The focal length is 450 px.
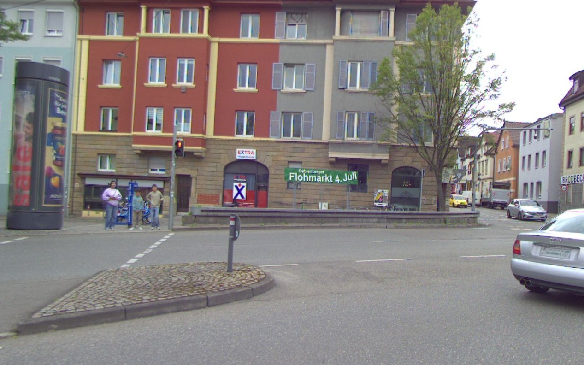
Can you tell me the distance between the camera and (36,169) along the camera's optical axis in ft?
45.8

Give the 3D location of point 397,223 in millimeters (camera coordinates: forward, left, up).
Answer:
(19936, -4708, -1743)

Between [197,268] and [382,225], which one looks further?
[382,225]

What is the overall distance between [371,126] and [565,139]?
26204mm

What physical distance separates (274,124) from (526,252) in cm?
2612

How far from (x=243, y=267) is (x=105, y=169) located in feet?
93.3

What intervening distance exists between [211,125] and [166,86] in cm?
387

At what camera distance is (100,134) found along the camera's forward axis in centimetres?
3307

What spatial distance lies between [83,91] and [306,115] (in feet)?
52.8

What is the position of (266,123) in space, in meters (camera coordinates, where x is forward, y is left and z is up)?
(31.49, 1.72, 3.87)

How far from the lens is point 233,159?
32.0 metres

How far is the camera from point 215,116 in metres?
32.0

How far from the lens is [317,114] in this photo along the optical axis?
102 feet

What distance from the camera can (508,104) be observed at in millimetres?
23819

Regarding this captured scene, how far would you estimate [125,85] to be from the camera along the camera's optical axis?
3287 centimetres

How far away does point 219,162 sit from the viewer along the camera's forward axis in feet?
104

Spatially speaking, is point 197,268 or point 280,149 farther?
point 280,149

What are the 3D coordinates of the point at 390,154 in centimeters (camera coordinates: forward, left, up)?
(3015, -664, 181)

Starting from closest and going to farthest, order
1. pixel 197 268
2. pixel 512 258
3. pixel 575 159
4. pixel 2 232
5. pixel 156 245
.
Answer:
pixel 512 258 → pixel 197 268 → pixel 156 245 → pixel 2 232 → pixel 575 159

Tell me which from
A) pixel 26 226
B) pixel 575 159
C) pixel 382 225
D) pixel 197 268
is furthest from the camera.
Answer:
pixel 575 159

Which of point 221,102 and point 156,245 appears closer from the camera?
point 156,245

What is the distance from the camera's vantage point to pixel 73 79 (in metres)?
33.5

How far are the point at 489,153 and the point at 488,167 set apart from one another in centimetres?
211
